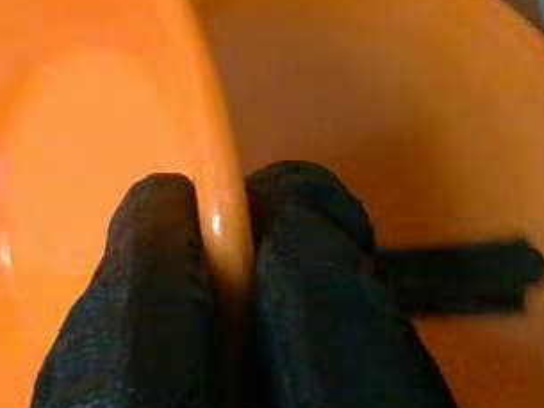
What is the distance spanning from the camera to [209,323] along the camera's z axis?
0.068 meters

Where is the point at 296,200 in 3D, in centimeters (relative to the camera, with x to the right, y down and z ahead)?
(0.3, -0.1, 8.6)

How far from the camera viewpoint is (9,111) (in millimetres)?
192

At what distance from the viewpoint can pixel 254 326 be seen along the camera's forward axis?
7.4 centimetres

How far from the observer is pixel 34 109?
0.184 metres

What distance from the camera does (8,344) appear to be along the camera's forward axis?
200 millimetres

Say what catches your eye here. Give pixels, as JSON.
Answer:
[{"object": "dark strip", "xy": [462, 277]}]

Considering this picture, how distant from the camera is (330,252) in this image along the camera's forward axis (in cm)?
7.5

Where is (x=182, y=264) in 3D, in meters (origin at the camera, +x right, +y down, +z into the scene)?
(-0.009, 0.006, 0.072)

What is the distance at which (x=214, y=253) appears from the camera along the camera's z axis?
77 millimetres

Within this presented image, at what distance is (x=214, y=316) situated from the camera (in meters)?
0.070
